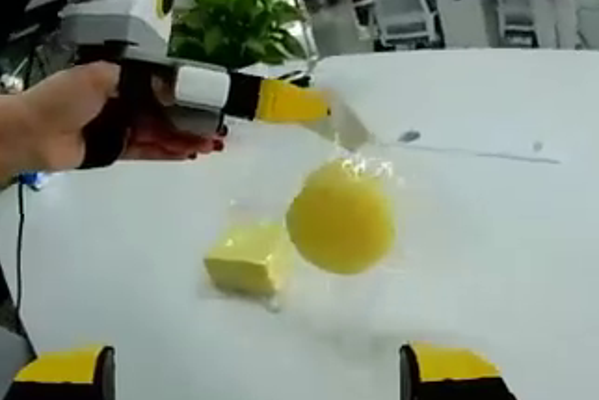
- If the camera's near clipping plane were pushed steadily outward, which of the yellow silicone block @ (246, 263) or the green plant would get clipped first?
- the yellow silicone block
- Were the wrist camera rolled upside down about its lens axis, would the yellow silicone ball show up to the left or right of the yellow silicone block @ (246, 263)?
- left
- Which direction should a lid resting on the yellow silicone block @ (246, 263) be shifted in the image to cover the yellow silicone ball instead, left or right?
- right
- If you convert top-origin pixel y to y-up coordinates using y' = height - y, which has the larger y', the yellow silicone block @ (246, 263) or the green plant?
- the green plant
